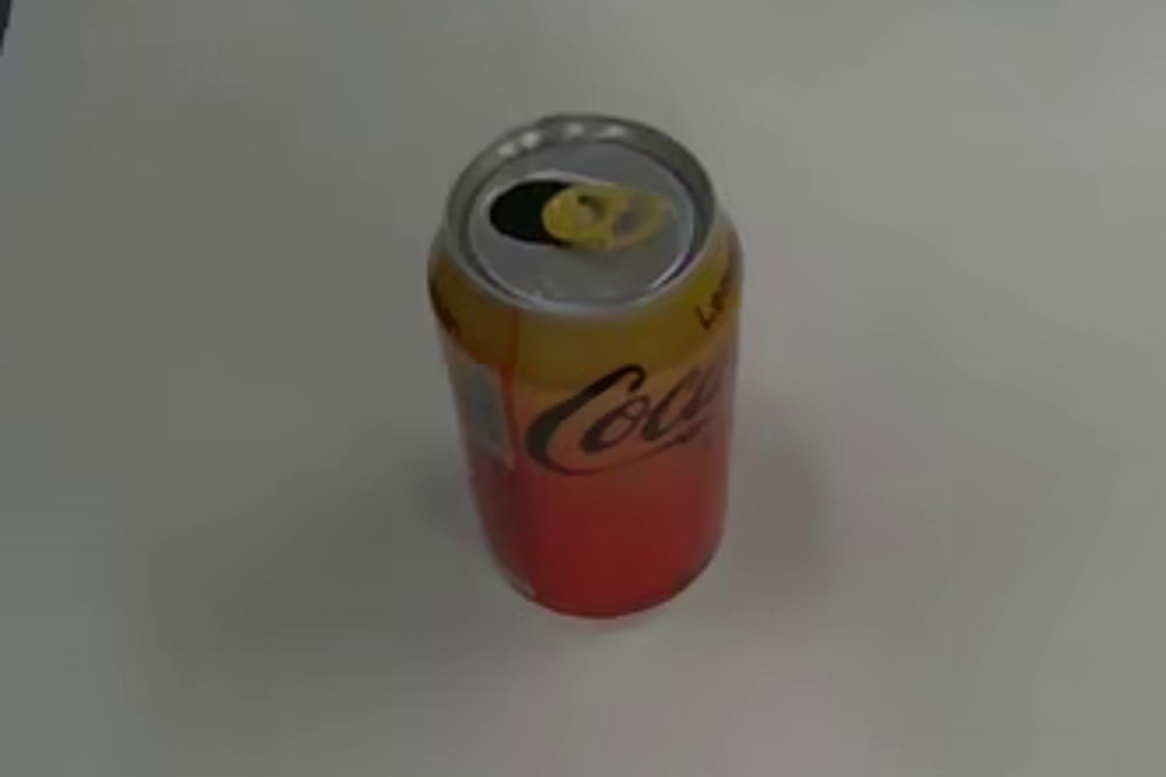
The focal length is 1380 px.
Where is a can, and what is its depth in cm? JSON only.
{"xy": [586, 316], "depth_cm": 26.1}
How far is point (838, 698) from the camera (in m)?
0.35
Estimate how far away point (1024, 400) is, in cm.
40.0
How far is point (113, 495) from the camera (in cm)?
36.9
